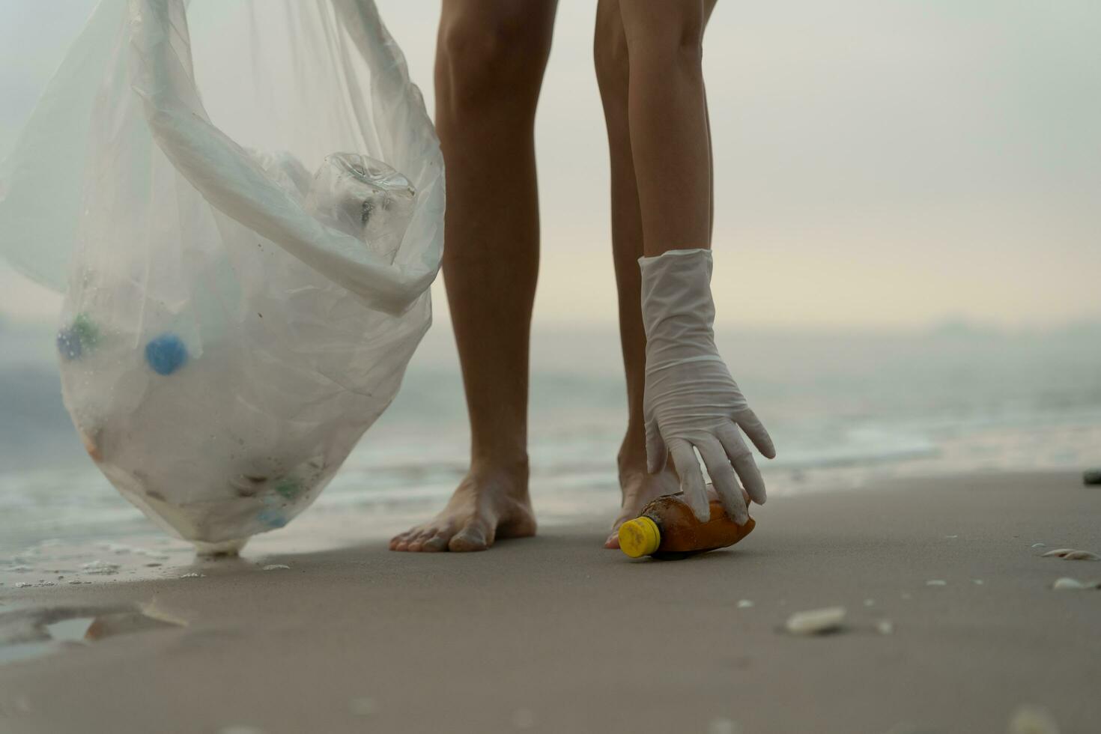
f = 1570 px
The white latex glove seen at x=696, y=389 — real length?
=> 0.24 metres
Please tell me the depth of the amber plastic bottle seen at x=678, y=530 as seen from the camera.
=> 1.33 metres
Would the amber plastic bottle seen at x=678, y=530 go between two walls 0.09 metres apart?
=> yes
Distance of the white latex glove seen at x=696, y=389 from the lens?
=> 1.34 metres
